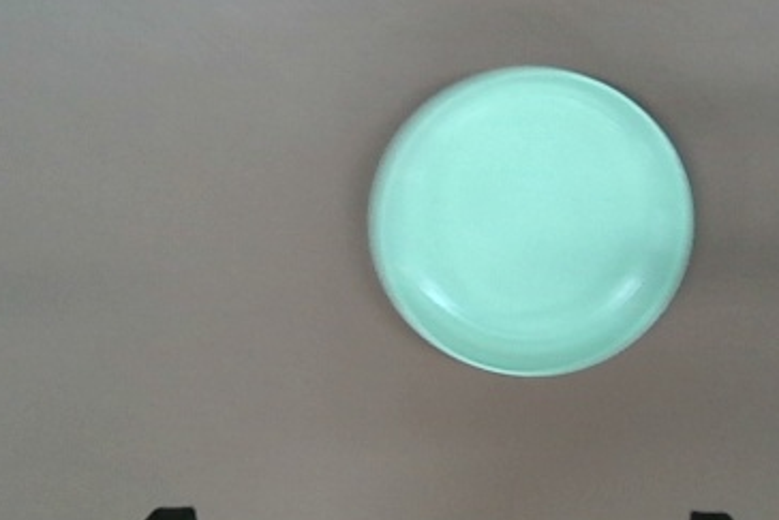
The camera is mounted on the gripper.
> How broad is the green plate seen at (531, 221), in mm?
Close to 205 mm.
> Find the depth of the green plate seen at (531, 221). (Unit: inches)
Estimated at 21.4 in.
